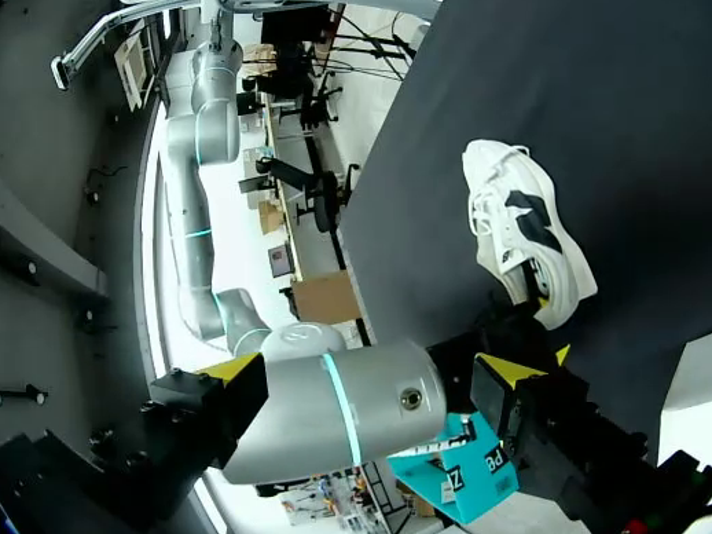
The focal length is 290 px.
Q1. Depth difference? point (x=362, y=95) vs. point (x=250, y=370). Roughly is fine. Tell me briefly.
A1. The extra depth of point (x=362, y=95) over point (x=250, y=370) is 2331 millimeters.

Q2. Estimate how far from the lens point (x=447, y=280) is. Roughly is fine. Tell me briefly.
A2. The camera sees point (x=447, y=280) at a depth of 601 millimeters.

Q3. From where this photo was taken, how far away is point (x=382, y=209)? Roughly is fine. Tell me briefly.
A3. Measured from the camera, point (x=382, y=209) is 823 millimeters away.

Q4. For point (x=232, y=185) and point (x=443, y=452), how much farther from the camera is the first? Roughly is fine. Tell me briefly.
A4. Point (x=232, y=185) is more remote from the camera than point (x=443, y=452) by 3228 millimeters.

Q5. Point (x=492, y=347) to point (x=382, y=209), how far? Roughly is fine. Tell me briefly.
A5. The straight-line distance between point (x=492, y=347) and point (x=382, y=209) is 653 millimeters.

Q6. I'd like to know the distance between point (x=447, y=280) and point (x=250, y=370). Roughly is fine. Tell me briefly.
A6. Going straight from point (x=447, y=280) to point (x=250, y=370) covers 557 millimeters.

